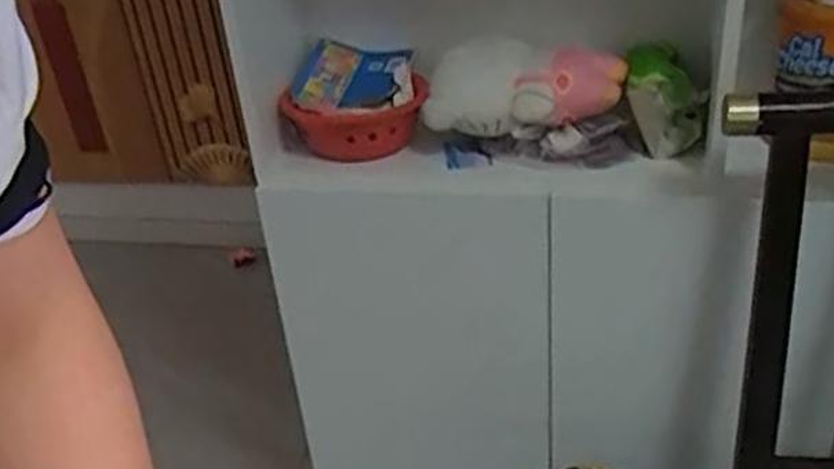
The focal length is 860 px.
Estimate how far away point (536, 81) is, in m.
0.991
